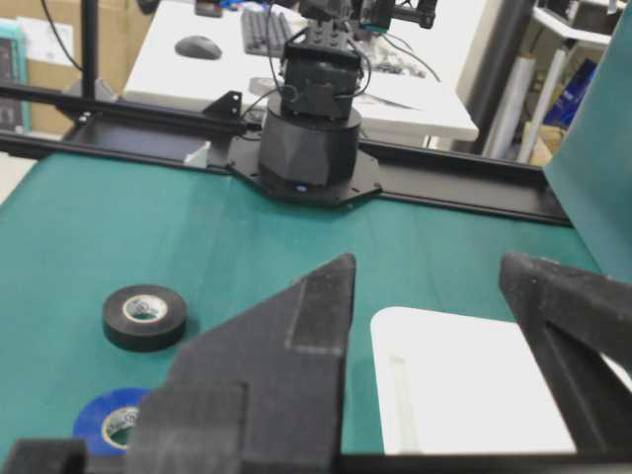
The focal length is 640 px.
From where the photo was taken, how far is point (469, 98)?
278.8cm

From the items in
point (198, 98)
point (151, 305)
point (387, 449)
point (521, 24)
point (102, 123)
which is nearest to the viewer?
point (387, 449)

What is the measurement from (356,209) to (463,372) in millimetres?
295

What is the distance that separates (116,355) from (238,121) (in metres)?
0.526

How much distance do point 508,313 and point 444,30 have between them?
224.8 cm

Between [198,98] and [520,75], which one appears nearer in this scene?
[198,98]

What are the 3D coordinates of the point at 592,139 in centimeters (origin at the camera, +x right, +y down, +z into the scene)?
(37.3, -14.2, 85.2)

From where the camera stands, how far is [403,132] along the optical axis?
122.0 centimetres

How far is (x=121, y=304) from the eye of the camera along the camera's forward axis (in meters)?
0.547

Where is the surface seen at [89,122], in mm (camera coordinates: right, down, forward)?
(-313, -173, 901)

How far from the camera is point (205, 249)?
67.4cm

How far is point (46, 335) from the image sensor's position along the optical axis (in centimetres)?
52.7

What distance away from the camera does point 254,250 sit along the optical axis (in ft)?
2.255

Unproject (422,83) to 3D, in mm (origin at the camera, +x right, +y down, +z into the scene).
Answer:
(246, -364, 1432)

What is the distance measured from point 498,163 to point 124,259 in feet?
1.994

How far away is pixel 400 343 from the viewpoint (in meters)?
0.565

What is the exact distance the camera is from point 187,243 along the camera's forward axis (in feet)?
2.221

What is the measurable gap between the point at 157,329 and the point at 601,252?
0.547 meters

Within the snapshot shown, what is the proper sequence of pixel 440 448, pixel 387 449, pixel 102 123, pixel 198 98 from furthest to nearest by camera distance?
pixel 198 98, pixel 102 123, pixel 440 448, pixel 387 449

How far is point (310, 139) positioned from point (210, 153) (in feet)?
0.558

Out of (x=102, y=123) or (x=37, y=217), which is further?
(x=102, y=123)

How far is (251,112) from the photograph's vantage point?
3.383 feet

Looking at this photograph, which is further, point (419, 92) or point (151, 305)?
point (419, 92)
